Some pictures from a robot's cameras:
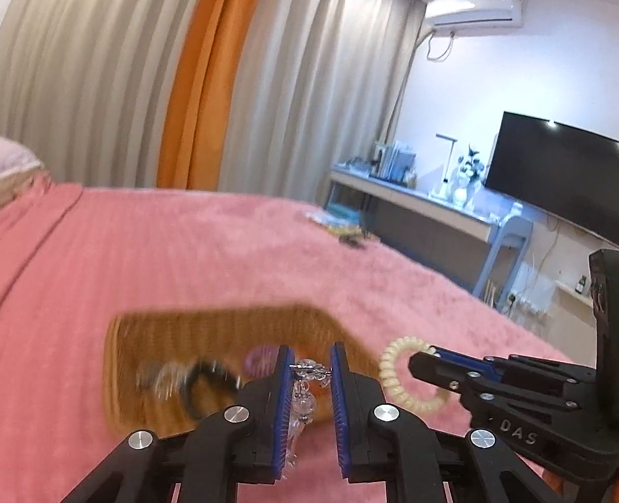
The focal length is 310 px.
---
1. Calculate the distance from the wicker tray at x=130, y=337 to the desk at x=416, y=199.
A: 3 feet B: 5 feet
B
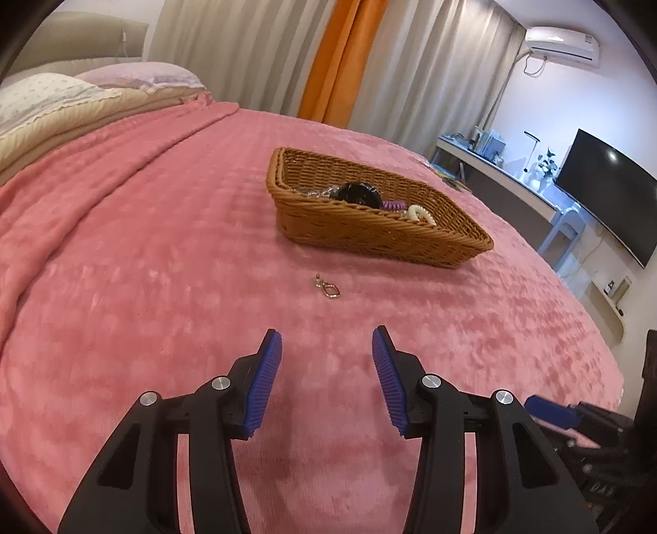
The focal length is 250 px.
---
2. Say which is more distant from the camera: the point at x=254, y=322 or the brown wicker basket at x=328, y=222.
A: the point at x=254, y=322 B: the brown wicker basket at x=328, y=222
B
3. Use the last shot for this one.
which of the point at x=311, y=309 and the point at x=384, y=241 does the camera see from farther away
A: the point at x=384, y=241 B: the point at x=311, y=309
A
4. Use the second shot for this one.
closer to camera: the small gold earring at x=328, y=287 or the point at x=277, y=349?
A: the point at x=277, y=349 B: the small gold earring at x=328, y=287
A
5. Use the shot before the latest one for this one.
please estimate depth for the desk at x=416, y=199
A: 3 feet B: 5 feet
B
